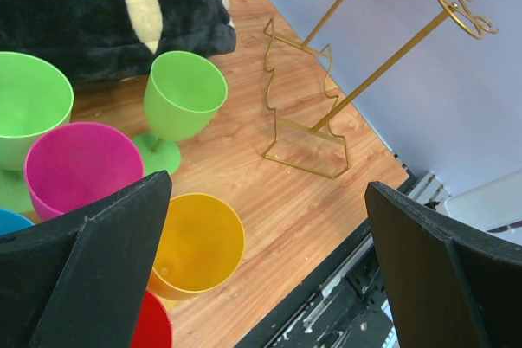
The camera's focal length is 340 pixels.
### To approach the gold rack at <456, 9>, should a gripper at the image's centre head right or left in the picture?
Right

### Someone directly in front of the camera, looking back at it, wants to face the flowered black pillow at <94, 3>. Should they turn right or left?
Right

